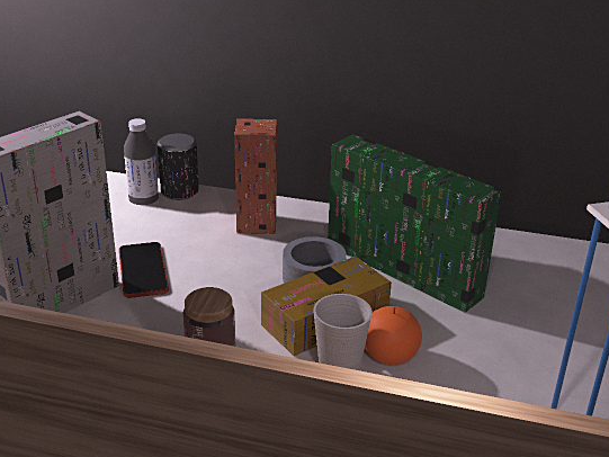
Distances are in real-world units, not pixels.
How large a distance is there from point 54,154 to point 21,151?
0.172ft

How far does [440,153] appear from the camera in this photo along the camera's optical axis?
5.557ft

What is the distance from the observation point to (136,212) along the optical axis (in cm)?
151.5

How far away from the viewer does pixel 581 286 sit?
986 millimetres

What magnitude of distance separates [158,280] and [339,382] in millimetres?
678

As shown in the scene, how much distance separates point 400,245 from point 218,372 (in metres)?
0.643

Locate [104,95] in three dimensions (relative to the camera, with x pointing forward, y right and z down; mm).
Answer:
(1827, -454, -302)

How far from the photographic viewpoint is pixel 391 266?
4.405 feet

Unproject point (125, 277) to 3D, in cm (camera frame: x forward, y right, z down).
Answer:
(131.7, -29.2, 8.0)

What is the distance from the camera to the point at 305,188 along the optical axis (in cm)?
181.7

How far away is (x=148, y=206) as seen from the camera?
5.033 ft

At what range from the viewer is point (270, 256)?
4.585ft

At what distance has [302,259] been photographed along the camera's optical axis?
1364mm

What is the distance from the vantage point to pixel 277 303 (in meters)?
1.177

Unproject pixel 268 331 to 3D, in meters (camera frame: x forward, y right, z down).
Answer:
(1.218, -0.054, 0.154)
